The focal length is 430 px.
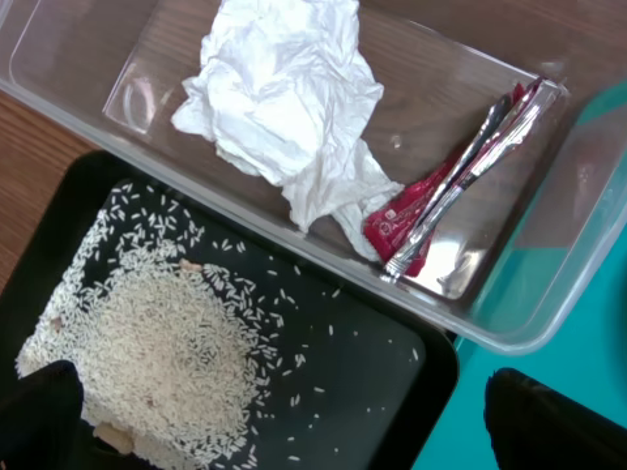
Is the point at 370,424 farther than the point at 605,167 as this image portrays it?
Yes

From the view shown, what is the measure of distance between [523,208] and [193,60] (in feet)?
0.82

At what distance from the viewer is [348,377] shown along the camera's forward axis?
0.926ft

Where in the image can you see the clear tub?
[598, 248]

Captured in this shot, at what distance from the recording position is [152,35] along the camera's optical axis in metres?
0.31

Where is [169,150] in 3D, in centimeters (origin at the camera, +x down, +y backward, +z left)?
(-6.1, -30.3, 10.5)

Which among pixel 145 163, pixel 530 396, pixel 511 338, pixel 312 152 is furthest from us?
pixel 312 152

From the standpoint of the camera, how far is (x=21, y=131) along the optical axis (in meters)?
0.32

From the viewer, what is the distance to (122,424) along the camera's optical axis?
286 millimetres

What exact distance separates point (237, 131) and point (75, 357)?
199 mm

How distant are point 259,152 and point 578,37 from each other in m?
0.20

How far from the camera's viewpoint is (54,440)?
0.08 metres

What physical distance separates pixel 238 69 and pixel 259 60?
16 mm

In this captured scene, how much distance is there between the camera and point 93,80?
0.934 ft

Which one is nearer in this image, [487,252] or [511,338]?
[511,338]

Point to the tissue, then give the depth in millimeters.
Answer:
[285, 92], 267 millimeters

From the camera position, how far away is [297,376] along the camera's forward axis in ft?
0.93

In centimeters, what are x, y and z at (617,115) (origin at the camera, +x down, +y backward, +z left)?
(-6.1, -22.4, -15.4)

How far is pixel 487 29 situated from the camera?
0.29m
